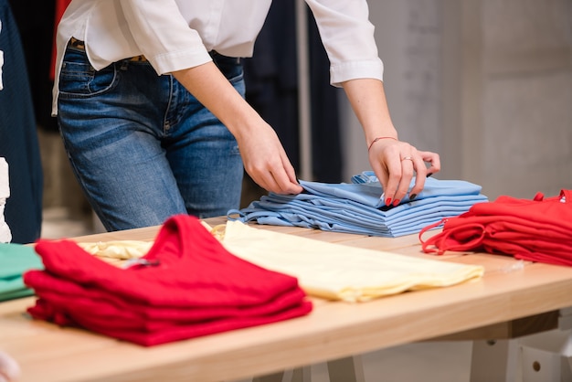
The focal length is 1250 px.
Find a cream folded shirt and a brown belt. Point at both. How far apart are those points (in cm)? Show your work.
Cream folded shirt: at (323, 264), depth ≈ 162.6 cm
Brown belt: at (82, 47), depth ≈ 211.5 cm
Offset in the image plane ≈ 51.6 cm
Depth offset = 211.5 − 162.6 = 48.9 cm
Total distance = √(offset in the image plane² + depth offset²) = √(51.6² + 48.9²) = 71.1 cm
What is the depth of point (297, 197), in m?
2.010
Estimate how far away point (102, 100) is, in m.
2.113
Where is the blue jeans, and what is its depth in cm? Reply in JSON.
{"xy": [145, 143], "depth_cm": 211.7}
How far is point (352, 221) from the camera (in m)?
1.924
